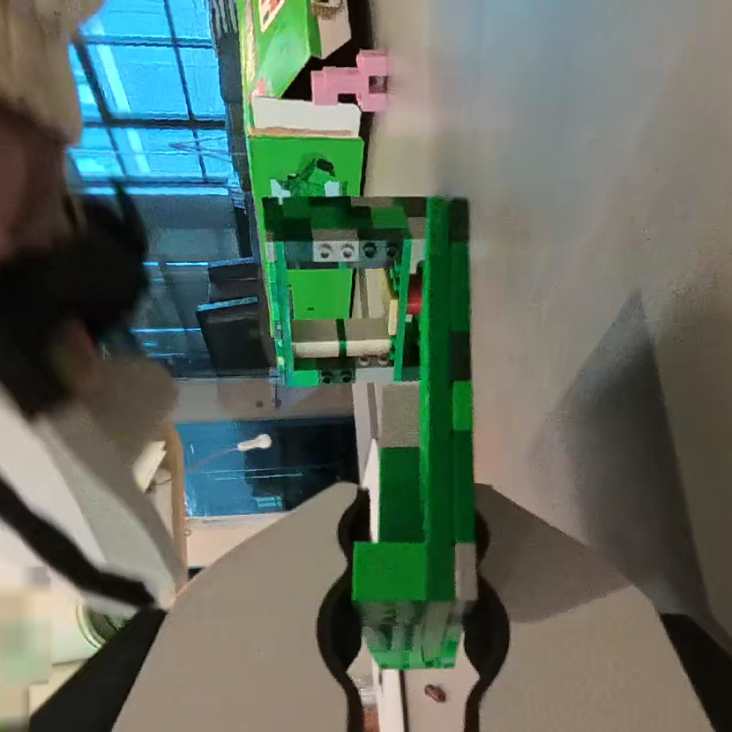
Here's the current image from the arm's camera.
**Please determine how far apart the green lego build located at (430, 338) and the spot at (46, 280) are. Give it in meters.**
0.147

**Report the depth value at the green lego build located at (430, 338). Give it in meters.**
0.107

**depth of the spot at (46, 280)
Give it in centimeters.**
21.5

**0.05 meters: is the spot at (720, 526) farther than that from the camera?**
Yes

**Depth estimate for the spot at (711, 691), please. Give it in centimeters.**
7.3

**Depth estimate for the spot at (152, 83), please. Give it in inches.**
223.9

